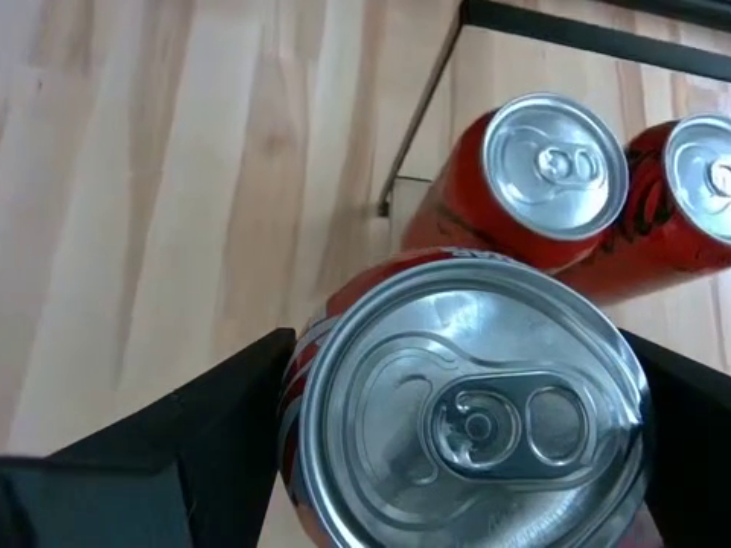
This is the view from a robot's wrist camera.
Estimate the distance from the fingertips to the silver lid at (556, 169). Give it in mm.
87 millimeters
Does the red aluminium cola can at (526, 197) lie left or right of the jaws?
Right
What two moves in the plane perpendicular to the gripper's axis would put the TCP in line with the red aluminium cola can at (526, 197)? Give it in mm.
Right 27 millimeters / up 22 millimeters
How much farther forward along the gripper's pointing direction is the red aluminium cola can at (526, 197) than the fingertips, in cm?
6.4 centimeters
